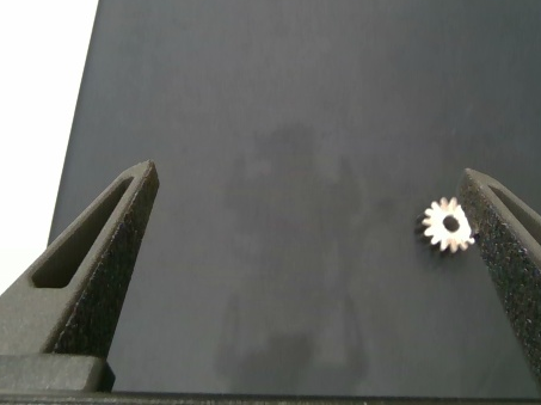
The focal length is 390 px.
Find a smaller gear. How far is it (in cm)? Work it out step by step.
Position in the image: (447, 224)
Endpoints: (436, 203), (455, 252)
Apparent size = √((455 − 436)² + (252 − 203)²) = 53 px
Physical size ≈ 4.9 cm
Depth = focal length × physical size / apparent size = 390 × 4.9 / 53 = 36.1 cm
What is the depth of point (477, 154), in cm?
39.7
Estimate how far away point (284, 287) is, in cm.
36.8
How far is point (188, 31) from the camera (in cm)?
46.3
